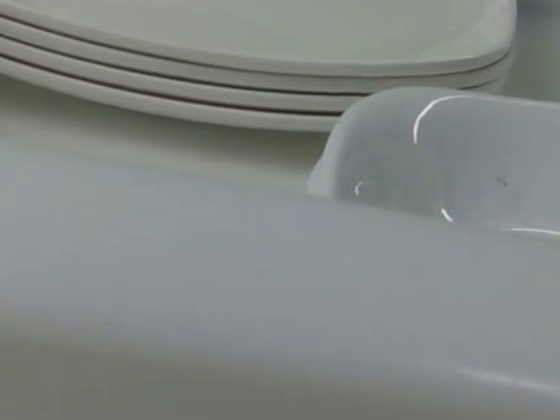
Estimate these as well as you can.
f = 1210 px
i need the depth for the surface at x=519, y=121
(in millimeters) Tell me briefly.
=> Estimated at 316 mm.
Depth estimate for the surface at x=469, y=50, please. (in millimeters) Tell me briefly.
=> Roughly 408 mm from the viewpoint.
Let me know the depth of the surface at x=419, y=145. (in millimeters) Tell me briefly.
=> Looks like 312 mm.
